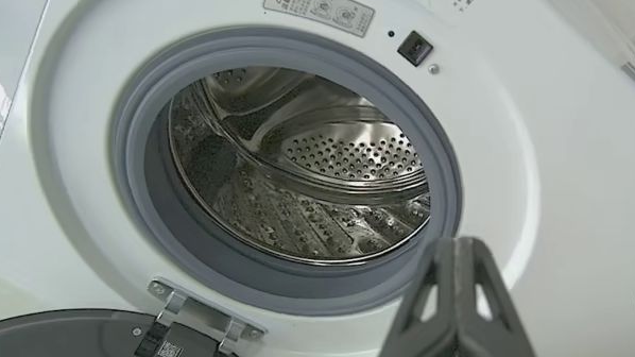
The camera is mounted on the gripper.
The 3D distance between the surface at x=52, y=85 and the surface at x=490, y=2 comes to 38.3 centimetres.
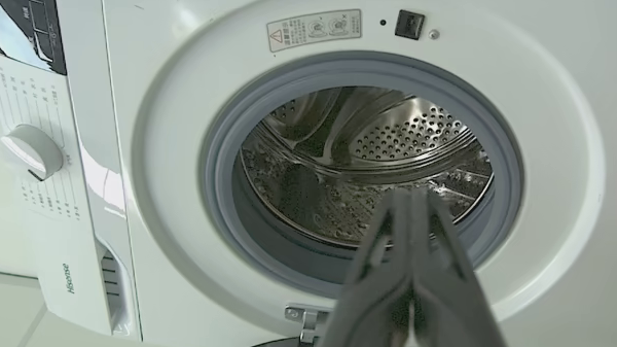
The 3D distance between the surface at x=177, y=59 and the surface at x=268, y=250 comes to 26.3 centimetres.
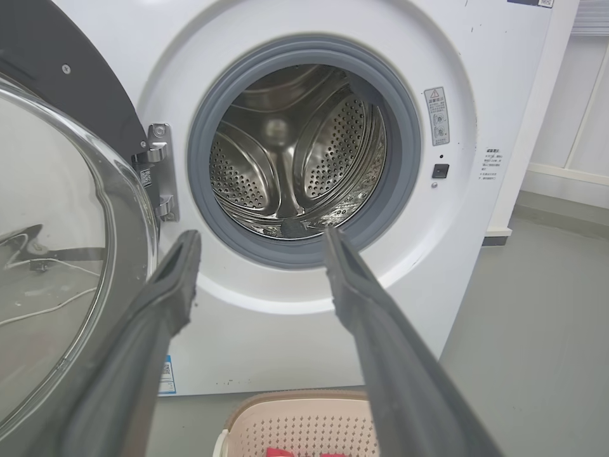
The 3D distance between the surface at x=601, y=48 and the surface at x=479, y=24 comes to 160.5 centimetres.
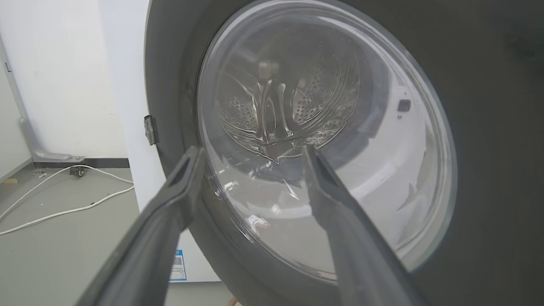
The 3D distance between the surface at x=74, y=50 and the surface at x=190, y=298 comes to 91.9 centimetres.
